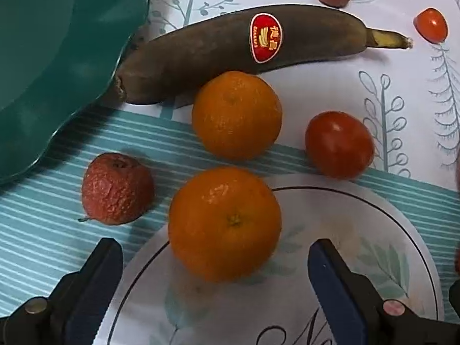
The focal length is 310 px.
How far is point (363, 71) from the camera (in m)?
0.18
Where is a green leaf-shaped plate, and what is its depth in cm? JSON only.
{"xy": [13, 60], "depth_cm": 14.8}
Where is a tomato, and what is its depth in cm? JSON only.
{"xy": [339, 143], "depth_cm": 13.6}
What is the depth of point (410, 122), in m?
0.18
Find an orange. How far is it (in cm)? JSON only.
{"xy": [226, 214], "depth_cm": 11.0}
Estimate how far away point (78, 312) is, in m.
0.07
